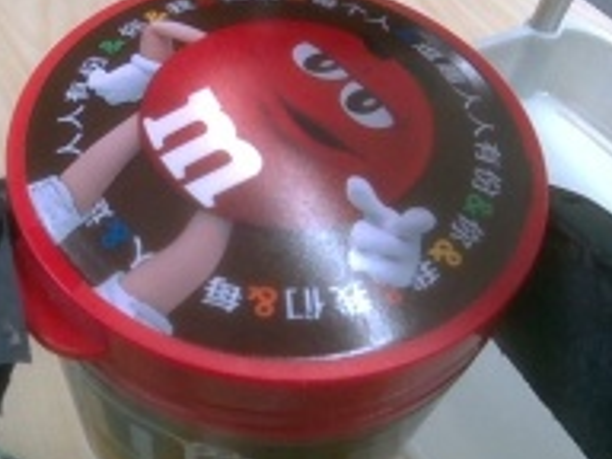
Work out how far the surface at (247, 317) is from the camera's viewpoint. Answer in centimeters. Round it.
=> Somewhere near 7 centimeters.
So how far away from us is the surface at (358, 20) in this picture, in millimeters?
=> It's roughly 103 millimeters from the lens.
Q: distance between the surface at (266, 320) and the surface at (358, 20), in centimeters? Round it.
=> approx 5 centimeters
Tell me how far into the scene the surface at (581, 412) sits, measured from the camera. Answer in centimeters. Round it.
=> About 9 centimeters from the camera.
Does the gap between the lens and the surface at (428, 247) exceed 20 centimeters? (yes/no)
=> no
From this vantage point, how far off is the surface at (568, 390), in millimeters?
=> Looks like 91 millimeters.
